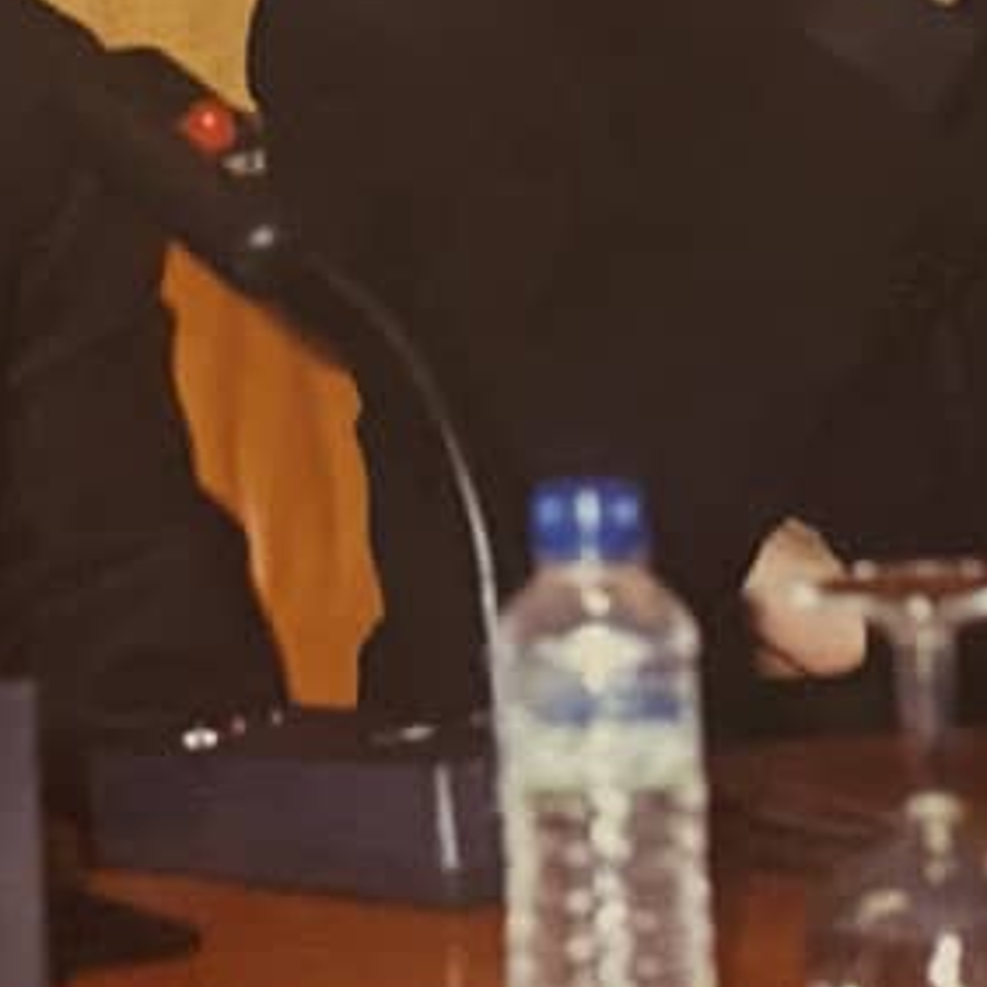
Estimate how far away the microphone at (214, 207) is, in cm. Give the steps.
Edge pixels: (193, 71), (198, 880)
Real span across the line of sight ~ 29.6 cm
Span in pixels = sqrt((198 - 193)**2 + (880 - 71)**2) = 809 px
Focal length ~ 3540 px
Depth = focal length * real span / span in pixels = 3540 * 29.6 / 809 = 129.5 cm
